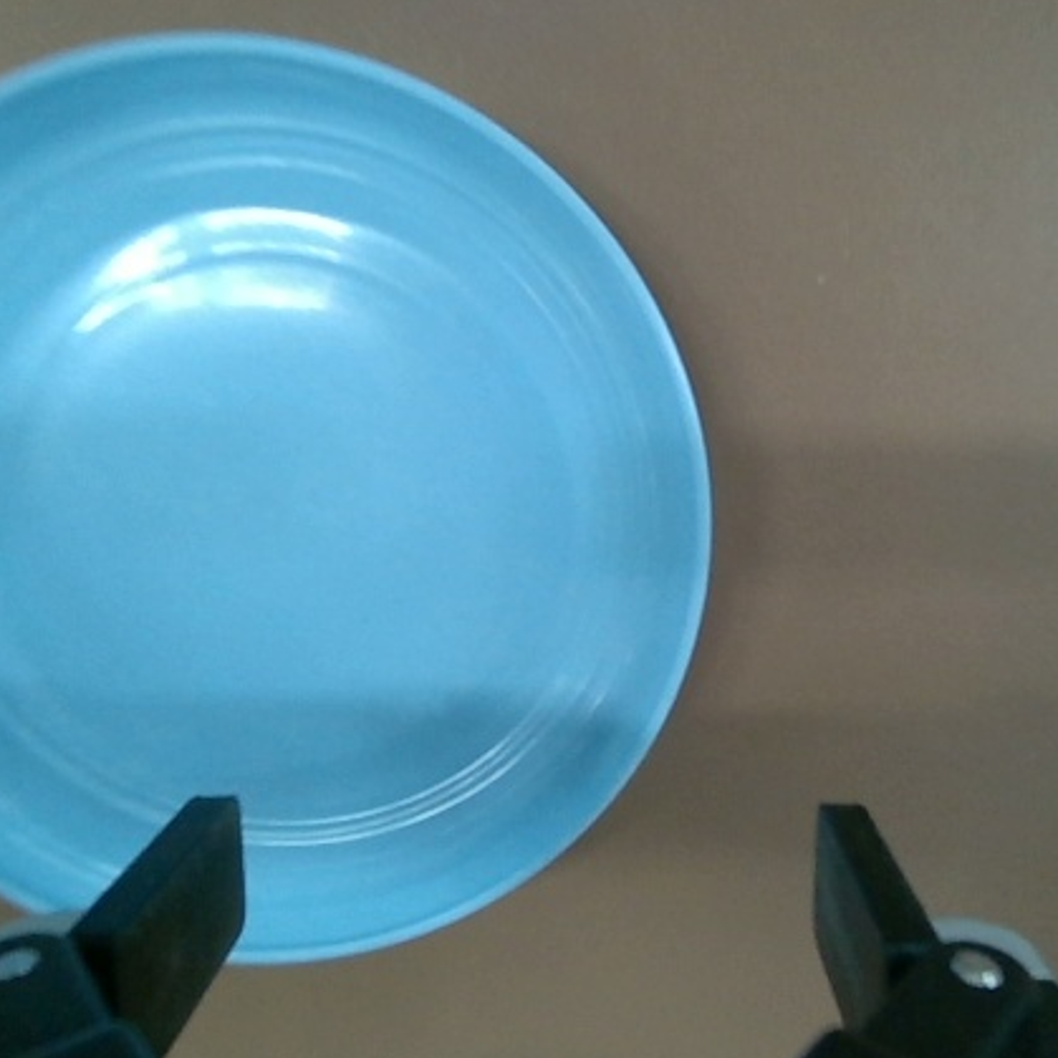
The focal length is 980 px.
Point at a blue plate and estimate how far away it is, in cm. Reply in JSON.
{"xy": [246, 448], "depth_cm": 22.3}
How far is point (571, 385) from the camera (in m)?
0.22
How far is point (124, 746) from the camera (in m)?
0.23
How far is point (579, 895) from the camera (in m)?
0.24
